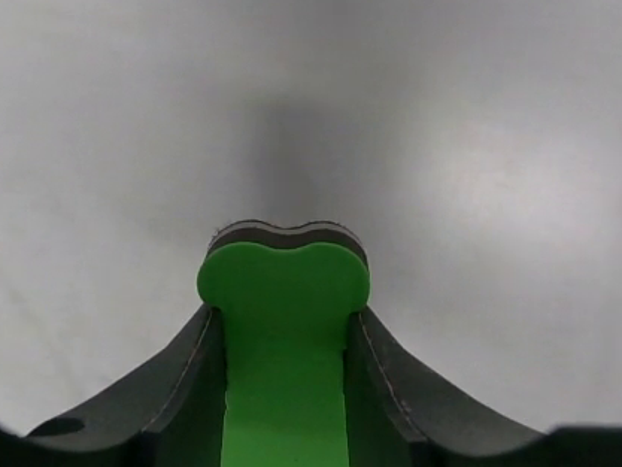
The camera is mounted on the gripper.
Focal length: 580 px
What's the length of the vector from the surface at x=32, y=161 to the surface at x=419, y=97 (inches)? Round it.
5 in
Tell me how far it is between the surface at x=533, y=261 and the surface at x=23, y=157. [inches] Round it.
6 in
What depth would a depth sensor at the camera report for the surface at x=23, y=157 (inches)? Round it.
7 in
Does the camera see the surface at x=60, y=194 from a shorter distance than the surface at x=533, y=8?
no
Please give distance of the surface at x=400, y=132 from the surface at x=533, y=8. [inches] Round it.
2 in
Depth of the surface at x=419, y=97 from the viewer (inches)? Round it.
6 in
